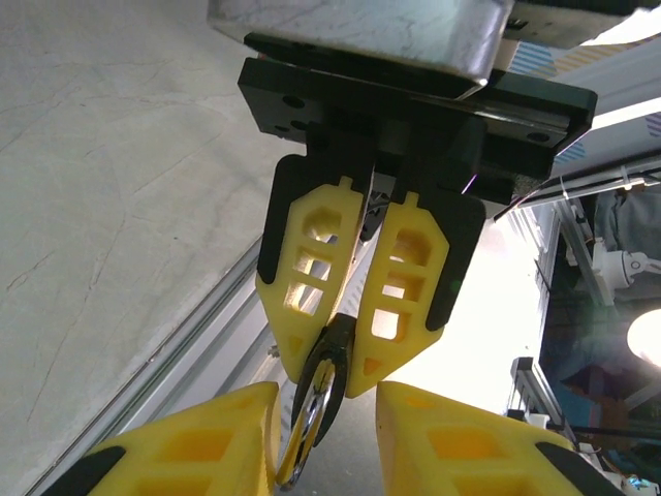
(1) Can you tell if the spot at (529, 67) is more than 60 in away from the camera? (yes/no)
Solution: no
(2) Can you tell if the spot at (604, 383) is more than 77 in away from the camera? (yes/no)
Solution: yes
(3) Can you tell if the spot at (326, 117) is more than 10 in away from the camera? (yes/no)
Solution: no
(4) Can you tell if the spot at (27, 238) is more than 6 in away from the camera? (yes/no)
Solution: yes
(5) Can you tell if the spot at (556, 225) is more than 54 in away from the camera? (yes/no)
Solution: no
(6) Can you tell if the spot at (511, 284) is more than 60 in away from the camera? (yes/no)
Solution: no
